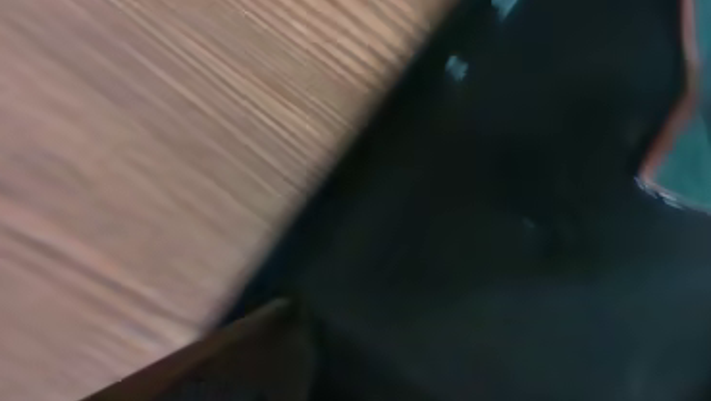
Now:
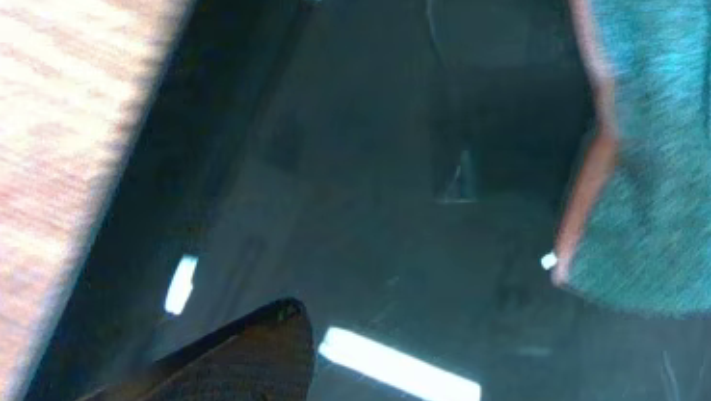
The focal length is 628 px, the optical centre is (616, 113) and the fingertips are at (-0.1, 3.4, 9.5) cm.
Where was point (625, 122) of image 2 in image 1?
[706, 82]
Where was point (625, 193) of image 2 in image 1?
[701, 126]
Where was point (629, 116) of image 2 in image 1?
[709, 78]
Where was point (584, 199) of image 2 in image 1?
[673, 130]
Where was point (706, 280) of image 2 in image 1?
out of view
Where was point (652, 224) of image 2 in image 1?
out of view
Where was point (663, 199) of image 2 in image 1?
out of view
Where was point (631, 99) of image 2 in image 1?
out of view
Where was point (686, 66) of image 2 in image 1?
out of view
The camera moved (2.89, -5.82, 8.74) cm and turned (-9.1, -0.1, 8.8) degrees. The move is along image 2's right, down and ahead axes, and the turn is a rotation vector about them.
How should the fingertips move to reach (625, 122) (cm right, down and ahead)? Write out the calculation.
Match in image 1: (706, 82)
Lens distortion: small
Without the rotation = (706, 82) rotated by (9.1, 0.1, -8.8) degrees = (695, -33)
Disparity in y = -33 − 122 = -155 px
Pixels from centre = -33 − 113 = -146 px
Depth = (focal length × move down − pixels from centre × move ahead) / disparity = (628 × (-5.82) − (-146) × 8.74) / (-155) = (-3654.96 − (-1276.04)) / (-155) = -2378.92 / (-155) = 15.3 cm
Right of the camera = (x − centre x) × depth / focal length = (625 − 616) × 15.3 / 628 = 0.2 cm
Down from the camera = (y − centre y) × depth / focal length = (122 − 113) × 15.3 / 628 = 0.2 cm
From the fingertips = (right, down, depth) − fingertips = (0.2, 0.2, 15.3) − (-0.1, 3.4, 9.5) = (0.3, -3.2, 5.8) cm
Would closing now pinch that exact spot? no
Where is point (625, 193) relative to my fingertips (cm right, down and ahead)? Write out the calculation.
Match in image 1: (701, 126)
Lens distortion: small
Without the rotation = (701, 126) rotated by (9.1, 0.1, -8.8) degrees = (696, 13)
Disparity in y = 13 − 193 = -180 px
Pixels from centre = 13 − 113 = -100 px
Depth = (focal length × move down − pixels from centre × move ahead) / disparity = (628 × (-5.82) − (-100) × 8.74) / (-180) = (-3654.96 − (-874)) / (-180) = -2780.96 / (-180) = 15.4 cm
Right of the camera = (x − centre x) × depth / focal length = (625 − 616) × 15.4 / 628 = 0.2 cm
Down from the camera = (y − centre y) × depth / focal length = (193 − 113) × 15.4 / 628 = 2.0 cm
From the fingertips = (right, down, depth) − fingertips = (0.2, 2.0, 15.4) − (-0.1, 3.4, 9.5) = (0.3, -1.4, 5.9) cm
Would closing now pinch that exact spot? no
